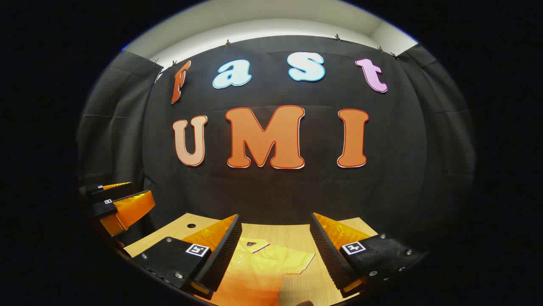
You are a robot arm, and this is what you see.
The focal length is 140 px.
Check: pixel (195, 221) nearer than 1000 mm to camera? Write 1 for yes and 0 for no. 1
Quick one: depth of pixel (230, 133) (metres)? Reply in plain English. The estimated depth of pixel (230, 133) from the camera is 0.592 m.
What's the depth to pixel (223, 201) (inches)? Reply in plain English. Pixel (223, 201) has a depth from the camera of 26.4 in.
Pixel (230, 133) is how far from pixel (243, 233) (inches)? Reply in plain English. As the crow flies, pixel (243, 233) to pixel (230, 133) is 21.8 in.
